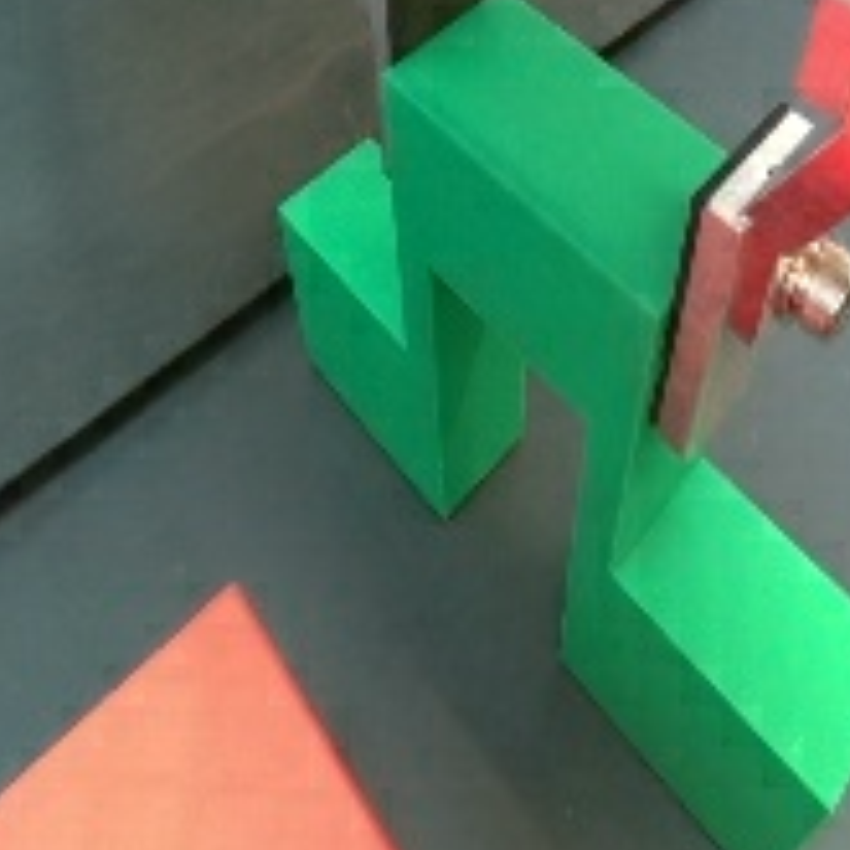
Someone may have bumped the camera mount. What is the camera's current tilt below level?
about 53 degrees

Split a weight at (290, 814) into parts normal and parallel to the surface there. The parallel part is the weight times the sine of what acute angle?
about 1 degree

